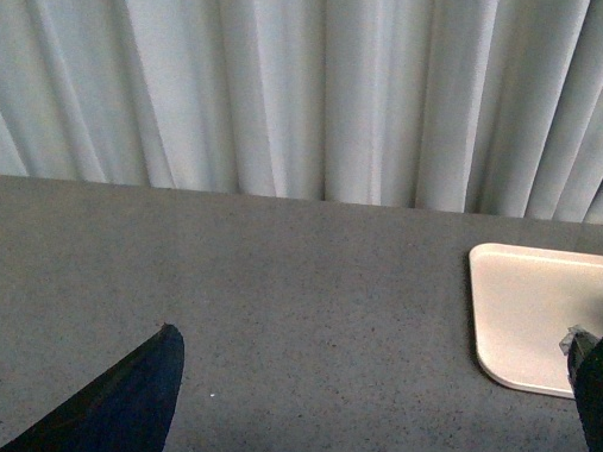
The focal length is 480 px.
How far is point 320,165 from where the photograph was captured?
0.700 meters

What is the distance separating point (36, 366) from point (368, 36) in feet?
1.578

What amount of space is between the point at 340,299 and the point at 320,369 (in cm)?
10.3

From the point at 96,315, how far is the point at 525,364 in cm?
41.1

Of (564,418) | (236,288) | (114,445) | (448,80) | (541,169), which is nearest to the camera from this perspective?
(114,445)

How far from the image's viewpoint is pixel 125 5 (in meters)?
0.569

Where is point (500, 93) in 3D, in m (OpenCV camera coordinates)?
(0.258, -0.172, 0.605)

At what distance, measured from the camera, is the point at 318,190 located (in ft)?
2.372

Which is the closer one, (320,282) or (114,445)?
(114,445)

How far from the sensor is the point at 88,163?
73.6 centimetres

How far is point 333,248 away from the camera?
1.934 ft

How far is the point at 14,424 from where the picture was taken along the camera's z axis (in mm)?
367

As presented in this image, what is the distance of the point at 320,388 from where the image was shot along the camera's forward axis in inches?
15.36

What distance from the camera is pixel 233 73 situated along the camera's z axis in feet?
2.027

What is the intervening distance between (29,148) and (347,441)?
0.676 meters

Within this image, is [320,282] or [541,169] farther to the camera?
[541,169]

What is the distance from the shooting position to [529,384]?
1.228ft

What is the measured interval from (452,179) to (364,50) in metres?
0.207

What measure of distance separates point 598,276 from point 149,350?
0.572m

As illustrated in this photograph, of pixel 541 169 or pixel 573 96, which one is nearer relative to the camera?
pixel 573 96

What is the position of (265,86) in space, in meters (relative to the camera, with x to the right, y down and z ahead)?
(-0.044, -0.177, 0.613)

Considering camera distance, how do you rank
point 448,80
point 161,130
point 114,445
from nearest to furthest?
point 114,445 < point 448,80 < point 161,130

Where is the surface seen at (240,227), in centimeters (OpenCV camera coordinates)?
(-8.0, 0.3, 64.0)
